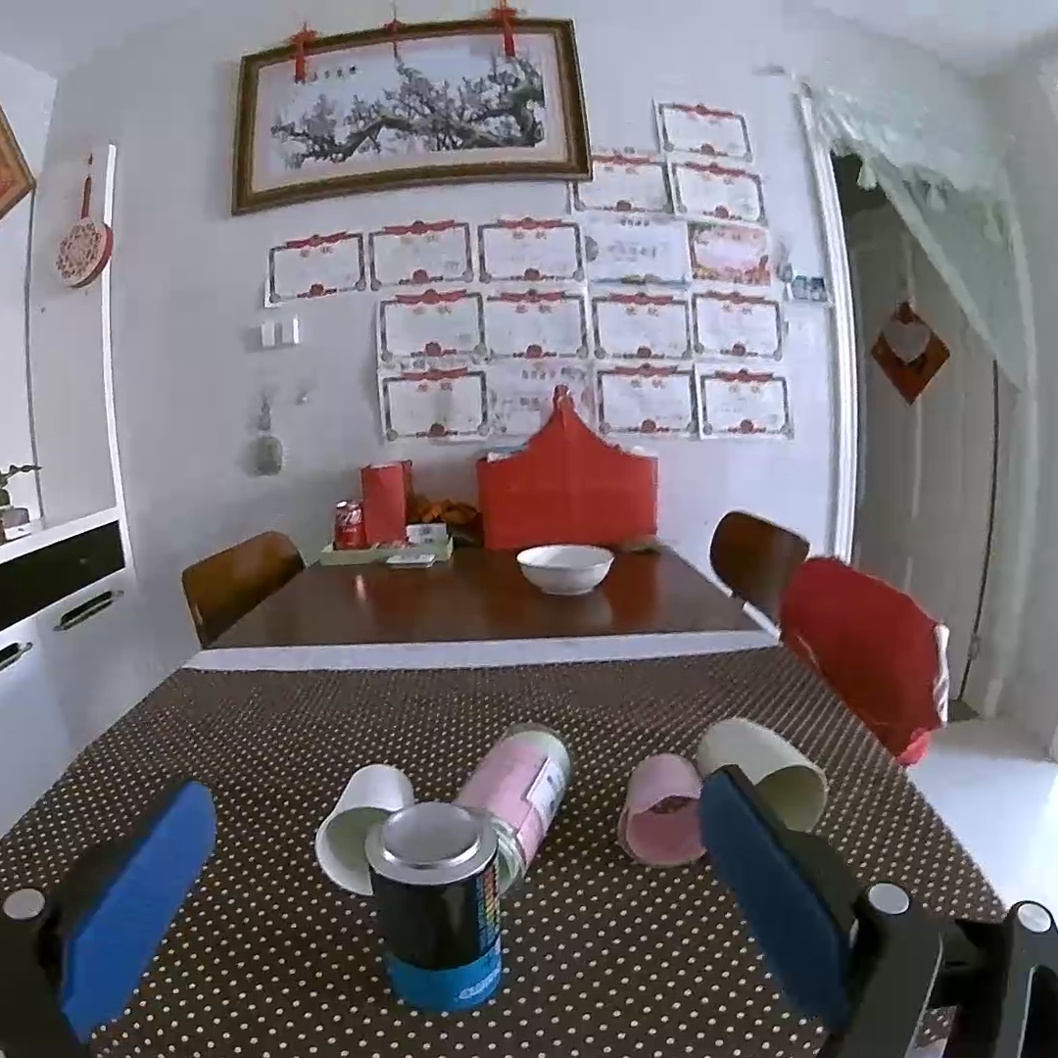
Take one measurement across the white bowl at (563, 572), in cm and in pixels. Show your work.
Physical size ≈ 14.8 cm
Opposite edges: (521, 570), (608, 570)
Apparent size = 608 - 521 = 87 px
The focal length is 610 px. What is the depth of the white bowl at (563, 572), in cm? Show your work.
Distance = focal length × physical size / apparent size = 610 × 14.8 / 87 = 103.8 cm
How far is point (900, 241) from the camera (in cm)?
156.1
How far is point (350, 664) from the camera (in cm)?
77.3
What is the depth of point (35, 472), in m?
1.58
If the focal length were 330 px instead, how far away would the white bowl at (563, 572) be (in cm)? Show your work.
Distance = focal length × physical size / apparent size = 330 × 14.8 / 87 = 56.1 cm
